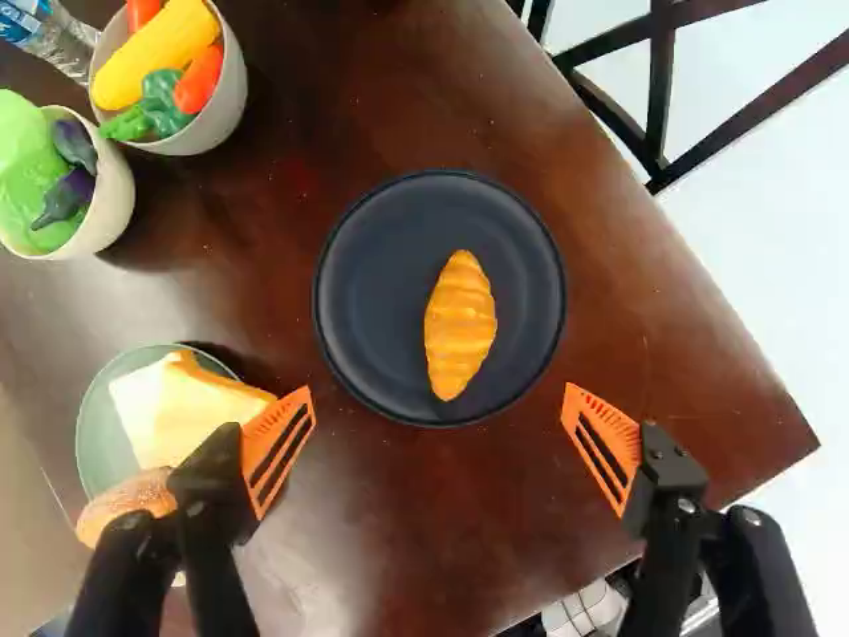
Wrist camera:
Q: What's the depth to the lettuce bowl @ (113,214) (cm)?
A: 33.7 cm.
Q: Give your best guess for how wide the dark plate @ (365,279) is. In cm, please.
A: 25.6 cm.
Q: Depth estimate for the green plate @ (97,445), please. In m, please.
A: 0.372 m.
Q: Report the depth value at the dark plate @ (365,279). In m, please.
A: 0.340 m.
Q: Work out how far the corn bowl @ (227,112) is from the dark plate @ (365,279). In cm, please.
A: 21.9 cm.
